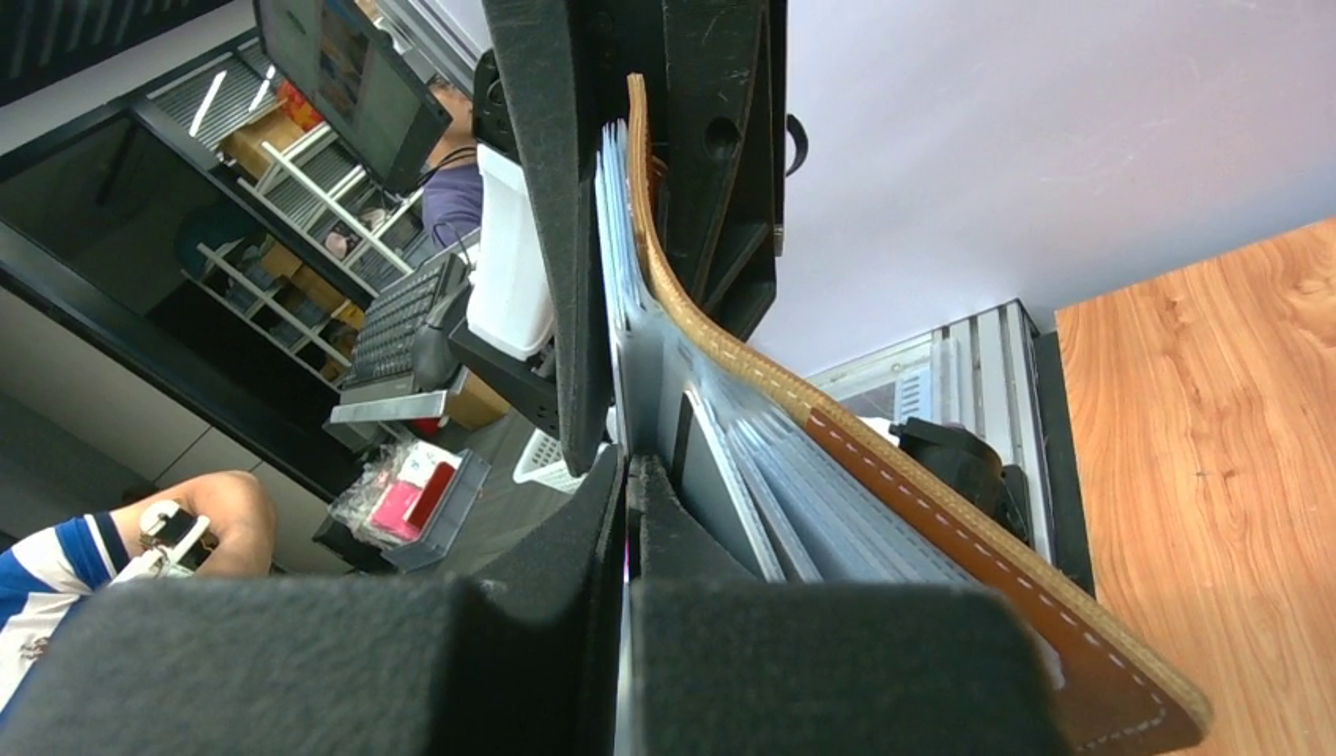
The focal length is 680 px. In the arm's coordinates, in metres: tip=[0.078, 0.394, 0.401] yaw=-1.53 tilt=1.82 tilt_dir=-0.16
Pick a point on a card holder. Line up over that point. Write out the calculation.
Card holder: pixel (1133, 709)
Spot straight below the gripper: below the picture
Error right in the picture ≈ 0.060 m
Error up in the picture ≈ -0.069 m (measured parallel to the ground, though from here the point appears above the landing spot)
Picture right, in the arm's axes = (cos(yaw), sin(yaw)) = (cos(-1.53), sin(-1.53)) = (0.041, -0.999)
Picture up, in the arm's axes = (-sin(yaw), cos(yaw)) = (0.999, 0.041)
Move = error right × picture right + error up × picture up = 0.060 × (0.041, -0.999) + (-0.069) × (0.999, 0.041) = (-0.066, -0.063) m
New position = tip + move = (0.078, 0.394) + (-0.066, -0.063) = (0.012, 0.331) m
Length of the move = √((-0.066)² + (-0.063)²) = 0.091 m
Lined up before the move (within 0.02 m)? 0.091 ≥ 0.02, so no
